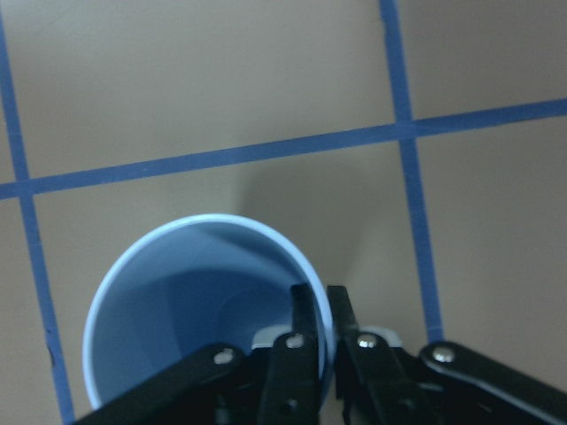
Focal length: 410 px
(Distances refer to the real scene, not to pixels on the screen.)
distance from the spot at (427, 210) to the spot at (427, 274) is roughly 3.7 cm
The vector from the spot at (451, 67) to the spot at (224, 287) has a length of 17.3 cm.
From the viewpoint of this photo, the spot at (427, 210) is 23.7 cm away.
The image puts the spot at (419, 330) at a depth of 24.5 cm.
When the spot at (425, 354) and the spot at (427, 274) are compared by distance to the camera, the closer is the spot at (425, 354).
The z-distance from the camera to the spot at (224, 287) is 21.9 cm.
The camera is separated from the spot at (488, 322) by 24.1 cm.
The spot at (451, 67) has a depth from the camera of 22.9 cm.
